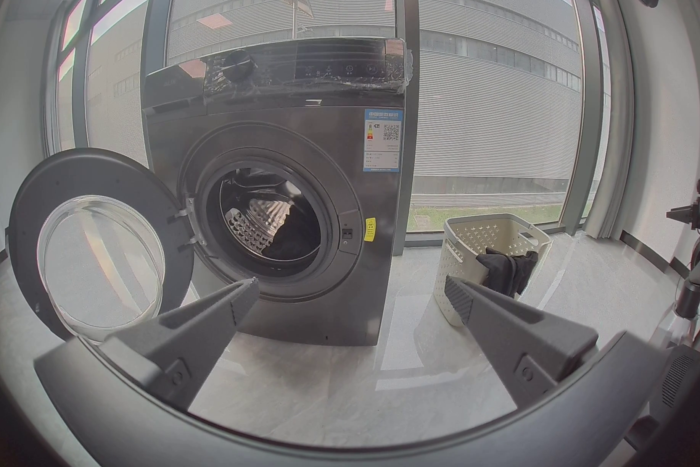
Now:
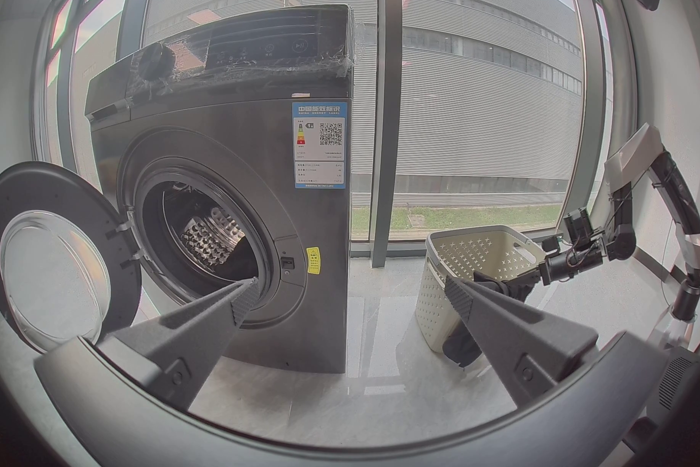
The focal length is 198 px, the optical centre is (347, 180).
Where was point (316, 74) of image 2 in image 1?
[383, 90]
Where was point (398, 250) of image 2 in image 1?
[414, 241]
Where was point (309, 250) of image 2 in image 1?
[368, 220]
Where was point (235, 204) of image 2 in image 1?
[308, 185]
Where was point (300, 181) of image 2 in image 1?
[367, 166]
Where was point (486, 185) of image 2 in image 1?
[493, 181]
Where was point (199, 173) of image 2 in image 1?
[278, 160]
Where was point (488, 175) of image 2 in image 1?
[495, 171]
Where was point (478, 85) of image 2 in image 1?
[485, 90]
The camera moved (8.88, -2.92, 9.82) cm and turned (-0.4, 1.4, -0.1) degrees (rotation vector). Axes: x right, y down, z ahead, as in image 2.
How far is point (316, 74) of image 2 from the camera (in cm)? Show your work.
Match in image 1: (383, 90)
Lens distortion: too large to triangulate
Depth ≈ 21.3 cm
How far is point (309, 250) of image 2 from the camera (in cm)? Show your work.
Match in image 1: (368, 220)
Lens distortion: small
Corrected for the turn = (368, 220) rotated by (0.4, -1.4, 0.1) degrees = (363, 219)
Parallax in x = 363 - 309 = 54 px
Pixels from centre = 363 - 347 = 16 px
Depth = (focal length · move right - pixels from centre · move ahead) / parallax = (198 · 8.88 - 16 · 9.82) / 54 = (1758.24 - 157.12) / 54 = 1601.12 / 54 = 29.7 cm
